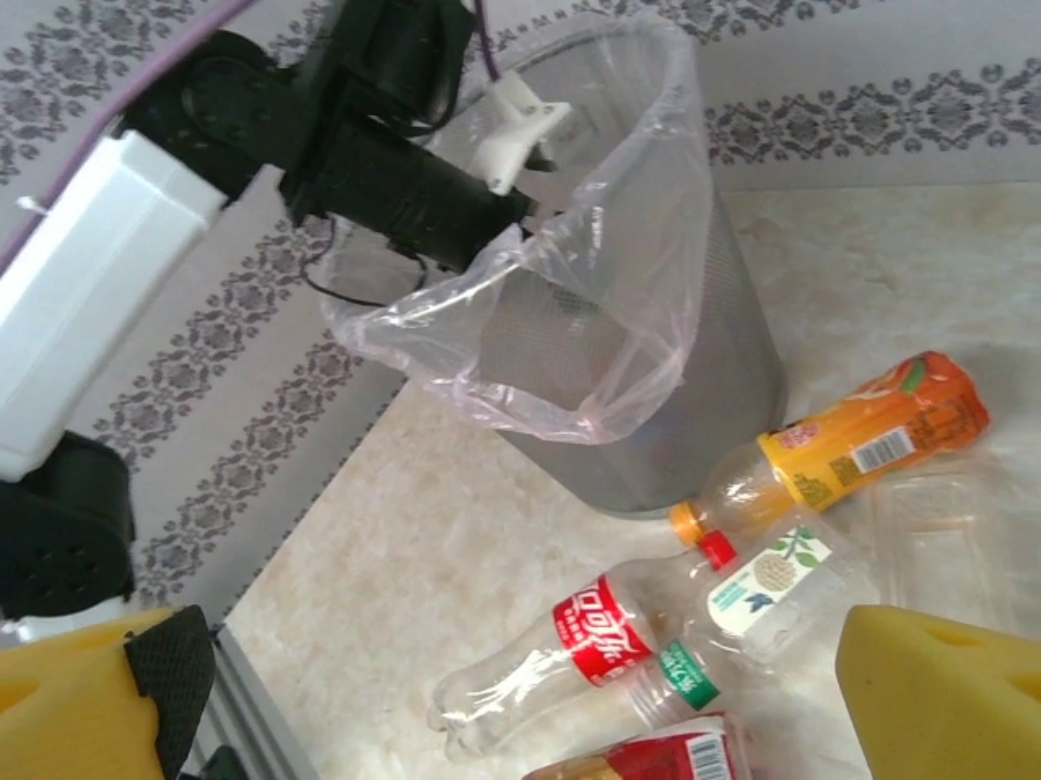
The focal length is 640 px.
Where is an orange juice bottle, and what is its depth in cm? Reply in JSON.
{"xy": [919, 410], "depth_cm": 38.2}
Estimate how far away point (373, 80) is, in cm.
30.0
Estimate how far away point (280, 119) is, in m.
0.291
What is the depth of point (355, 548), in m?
0.697
